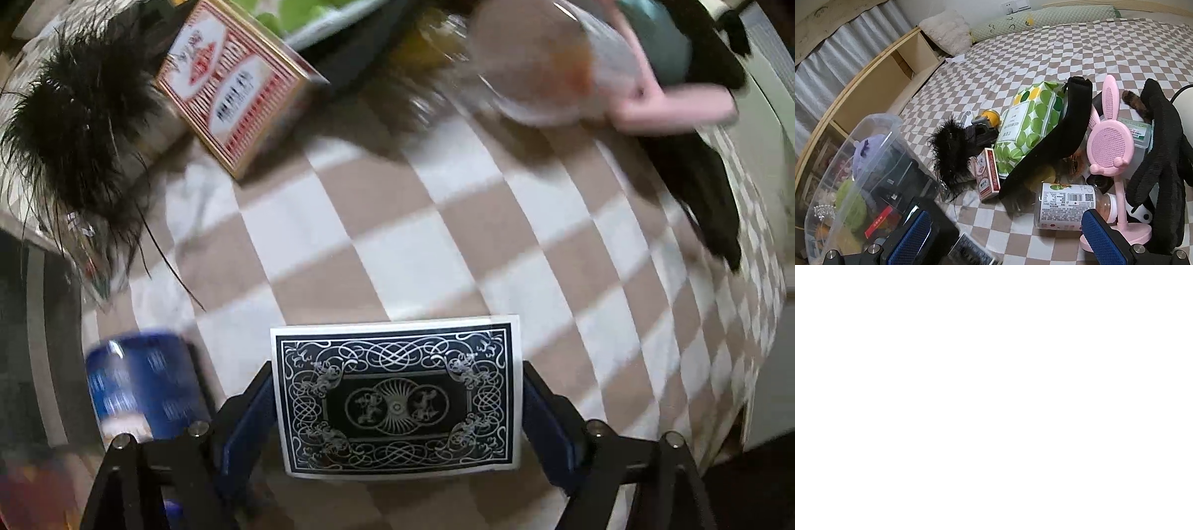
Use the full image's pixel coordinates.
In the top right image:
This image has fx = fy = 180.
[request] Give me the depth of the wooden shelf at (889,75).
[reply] 33.2 in
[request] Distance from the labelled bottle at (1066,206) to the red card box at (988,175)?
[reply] 6.4 in
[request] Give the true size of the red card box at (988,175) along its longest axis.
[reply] 3.6 in
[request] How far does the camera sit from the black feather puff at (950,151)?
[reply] 14.7 in
